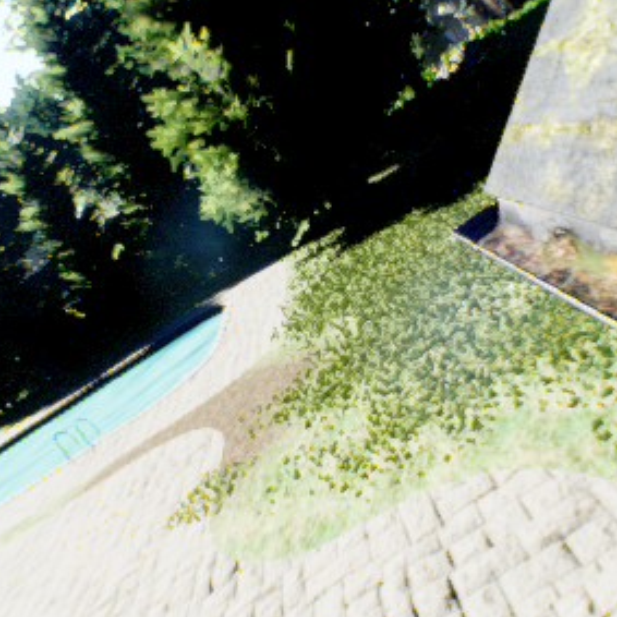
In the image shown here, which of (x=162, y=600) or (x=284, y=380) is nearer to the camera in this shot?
(x=162, y=600)

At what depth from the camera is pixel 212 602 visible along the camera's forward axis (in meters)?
8.64

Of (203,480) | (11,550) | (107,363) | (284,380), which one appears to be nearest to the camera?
(203,480)

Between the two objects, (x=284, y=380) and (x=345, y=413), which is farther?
(x=284, y=380)

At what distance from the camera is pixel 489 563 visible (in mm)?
6369

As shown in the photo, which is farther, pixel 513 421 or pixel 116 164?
pixel 116 164

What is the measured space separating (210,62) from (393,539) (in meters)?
18.8

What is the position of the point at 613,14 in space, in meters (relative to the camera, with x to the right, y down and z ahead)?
(0.98, -0.95, 2.19)

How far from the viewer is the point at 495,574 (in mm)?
6207

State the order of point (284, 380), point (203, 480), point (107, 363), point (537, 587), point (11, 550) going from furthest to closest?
point (107, 363) → point (11, 550) → point (284, 380) → point (203, 480) → point (537, 587)

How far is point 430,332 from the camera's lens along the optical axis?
1183 cm

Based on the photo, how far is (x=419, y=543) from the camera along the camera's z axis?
7212mm

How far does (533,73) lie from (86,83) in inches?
1373

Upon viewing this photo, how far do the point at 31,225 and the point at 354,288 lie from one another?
23860mm

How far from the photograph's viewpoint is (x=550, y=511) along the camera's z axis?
6.47m

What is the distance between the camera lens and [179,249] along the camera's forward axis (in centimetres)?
3531

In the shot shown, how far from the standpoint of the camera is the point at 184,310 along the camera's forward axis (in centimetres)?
3266

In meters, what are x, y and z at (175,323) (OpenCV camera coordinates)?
(-5.81, 0.58, 30.62)

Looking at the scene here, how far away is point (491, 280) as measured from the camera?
12292 millimetres

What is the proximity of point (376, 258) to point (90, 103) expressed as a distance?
21.6 m

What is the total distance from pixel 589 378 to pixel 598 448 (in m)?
1.30

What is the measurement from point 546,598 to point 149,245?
3095 centimetres

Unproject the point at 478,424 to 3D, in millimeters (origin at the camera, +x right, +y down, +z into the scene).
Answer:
(2029, 1354, 8390)
